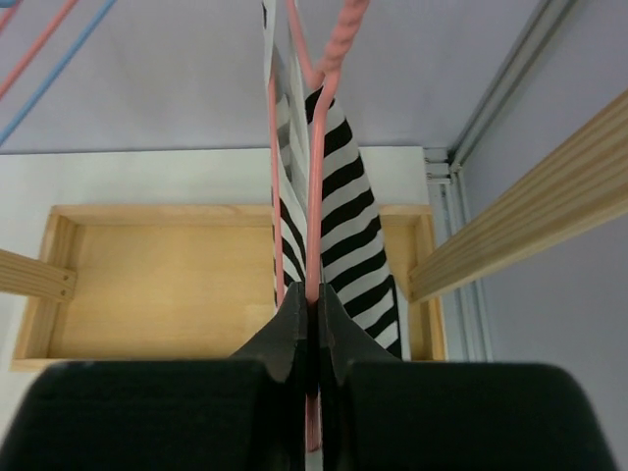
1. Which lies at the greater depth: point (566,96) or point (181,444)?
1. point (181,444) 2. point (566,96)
2. point (566,96)
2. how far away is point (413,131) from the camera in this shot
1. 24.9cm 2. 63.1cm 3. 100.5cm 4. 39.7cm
2. 63.1cm
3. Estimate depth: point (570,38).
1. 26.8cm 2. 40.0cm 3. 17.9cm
2. 40.0cm
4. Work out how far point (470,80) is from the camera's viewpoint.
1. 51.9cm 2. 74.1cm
1. 51.9cm
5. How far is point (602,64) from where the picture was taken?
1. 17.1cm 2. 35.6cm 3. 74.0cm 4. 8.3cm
2. 35.6cm
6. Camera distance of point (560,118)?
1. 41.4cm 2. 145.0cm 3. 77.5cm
1. 41.4cm
